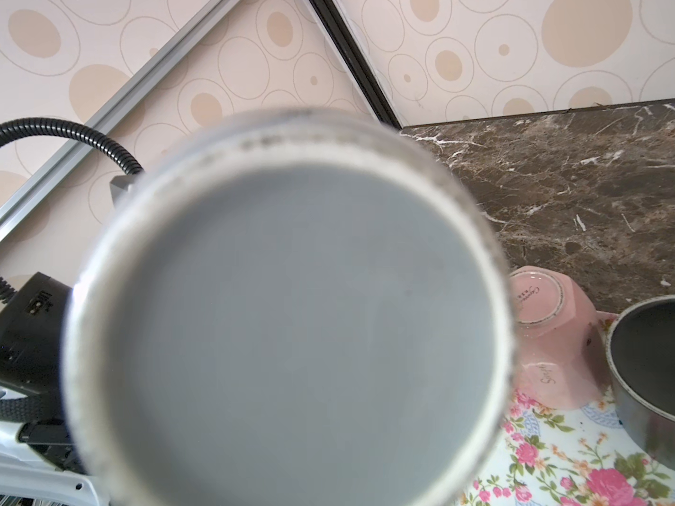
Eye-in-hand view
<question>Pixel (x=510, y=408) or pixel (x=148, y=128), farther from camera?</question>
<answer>pixel (x=148, y=128)</answer>
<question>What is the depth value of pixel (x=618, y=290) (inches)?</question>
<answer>12.4 in</answer>
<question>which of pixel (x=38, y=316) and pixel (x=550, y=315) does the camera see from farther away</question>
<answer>pixel (x=550, y=315)</answer>
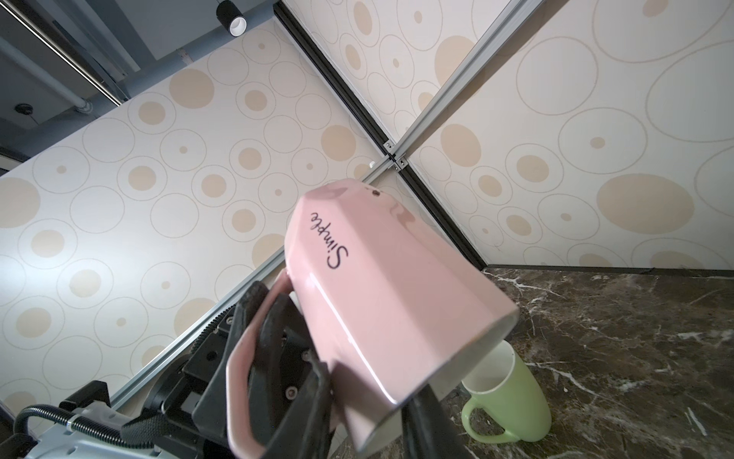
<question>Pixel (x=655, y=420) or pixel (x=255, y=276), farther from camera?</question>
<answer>pixel (x=255, y=276)</answer>
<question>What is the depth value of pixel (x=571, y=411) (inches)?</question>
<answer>13.1 in</answer>
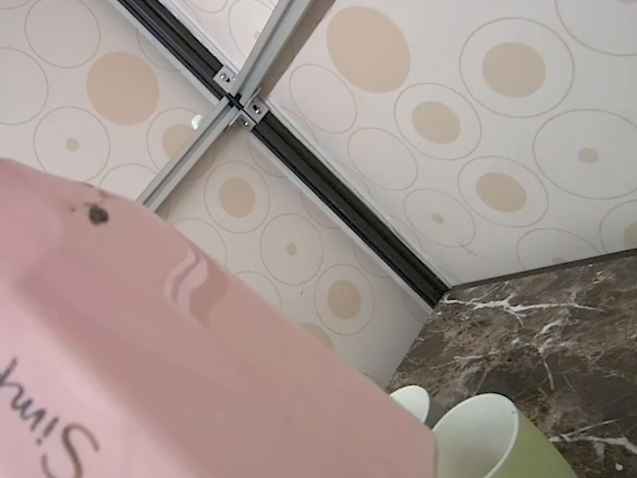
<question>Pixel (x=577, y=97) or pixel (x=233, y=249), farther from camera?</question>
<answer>pixel (x=233, y=249)</answer>
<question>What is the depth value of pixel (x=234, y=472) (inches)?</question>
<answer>3.1 in</answer>
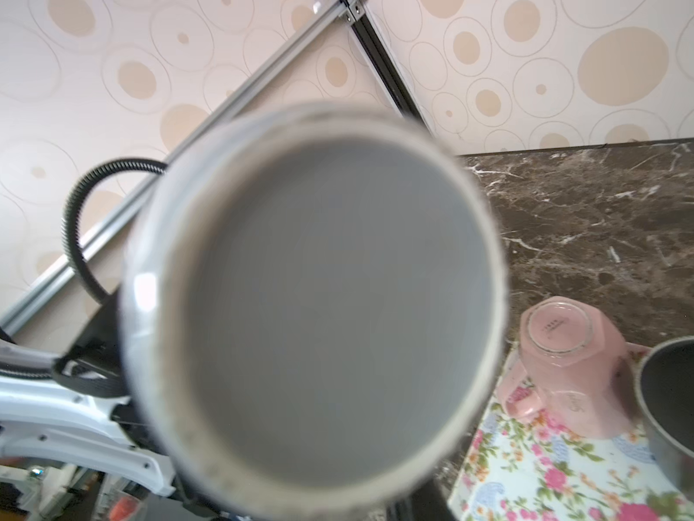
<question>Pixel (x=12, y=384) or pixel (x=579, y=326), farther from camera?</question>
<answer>pixel (x=12, y=384)</answer>
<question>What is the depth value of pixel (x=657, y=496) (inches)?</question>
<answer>8.6 in</answer>
